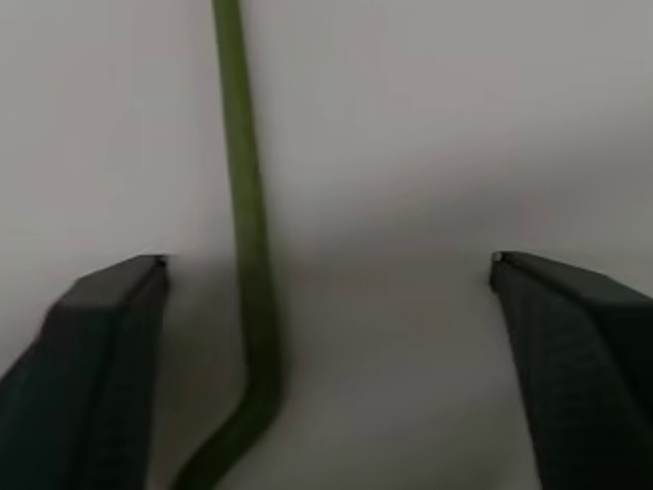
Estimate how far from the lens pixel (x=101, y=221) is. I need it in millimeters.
That's 105 millimeters.
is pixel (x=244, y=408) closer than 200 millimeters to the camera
yes
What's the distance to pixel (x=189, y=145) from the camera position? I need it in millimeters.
The depth is 109 millimeters.
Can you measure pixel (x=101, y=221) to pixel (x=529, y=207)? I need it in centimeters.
That's roughly 5.9 centimeters.
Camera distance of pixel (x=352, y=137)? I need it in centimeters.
Its depth is about 11.2 centimeters.
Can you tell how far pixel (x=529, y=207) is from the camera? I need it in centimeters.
11.4 centimeters from the camera.
